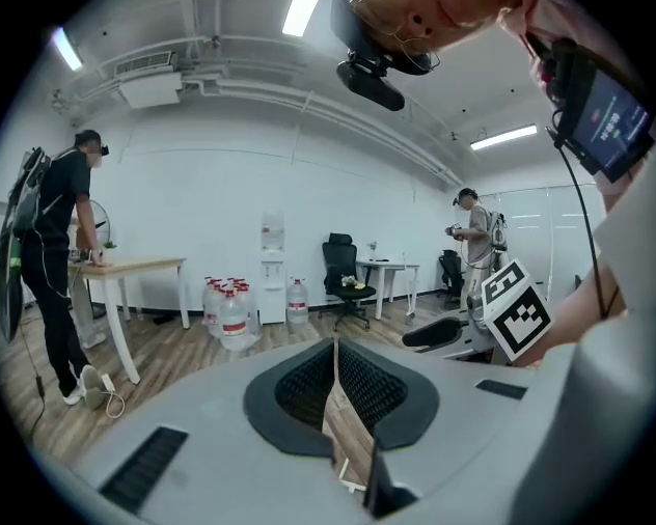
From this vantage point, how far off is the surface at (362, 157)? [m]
~2.298 m.

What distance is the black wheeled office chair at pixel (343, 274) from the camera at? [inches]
~80.6 in.

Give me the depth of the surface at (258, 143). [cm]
~166.9 cm.

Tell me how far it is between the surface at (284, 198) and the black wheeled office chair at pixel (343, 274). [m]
~1.232 m.

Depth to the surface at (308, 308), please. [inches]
~82.6 in.

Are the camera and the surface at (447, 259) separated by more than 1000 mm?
Yep.

